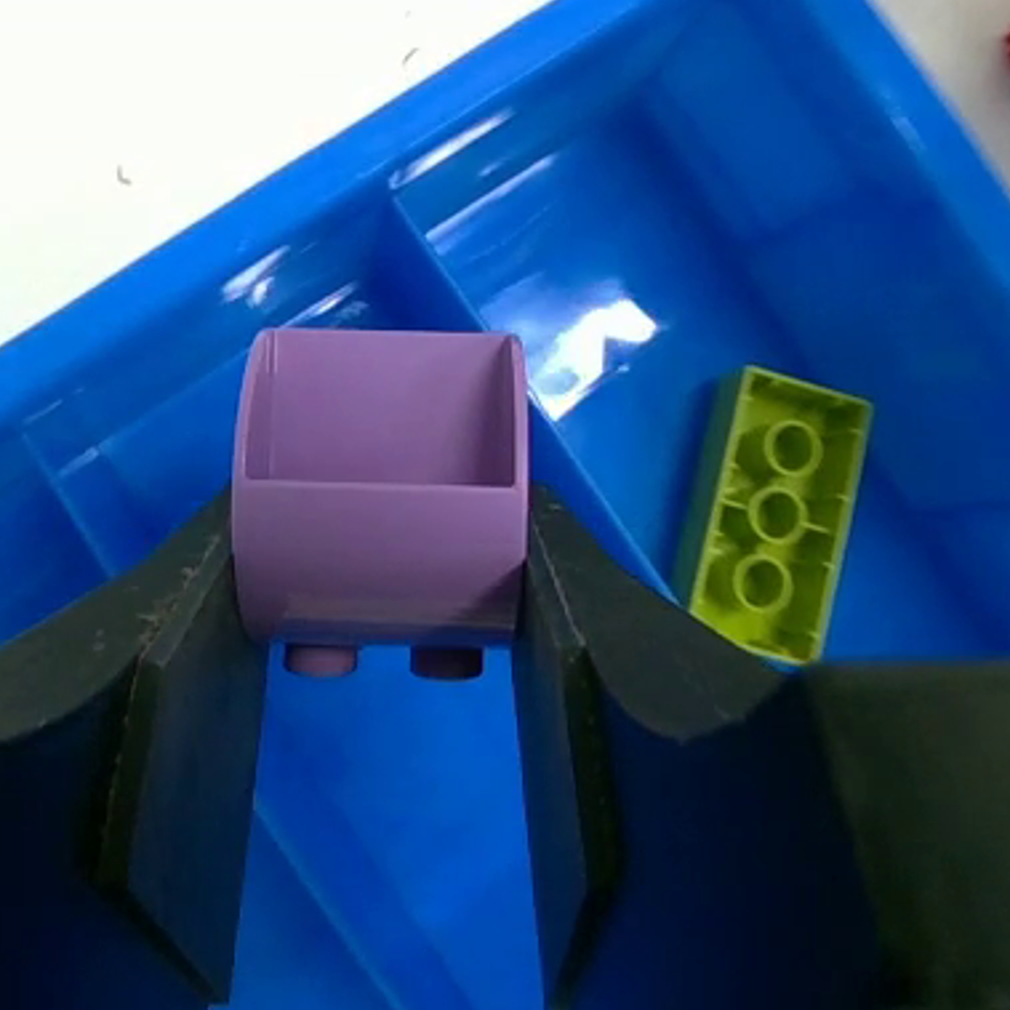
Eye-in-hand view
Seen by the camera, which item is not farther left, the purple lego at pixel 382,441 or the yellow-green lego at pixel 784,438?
the yellow-green lego
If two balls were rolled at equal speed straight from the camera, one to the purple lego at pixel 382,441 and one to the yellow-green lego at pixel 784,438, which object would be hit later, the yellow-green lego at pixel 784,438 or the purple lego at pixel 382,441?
the yellow-green lego
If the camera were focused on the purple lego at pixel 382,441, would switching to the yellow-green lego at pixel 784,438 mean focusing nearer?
no
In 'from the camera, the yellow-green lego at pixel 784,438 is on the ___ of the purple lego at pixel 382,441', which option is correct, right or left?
right
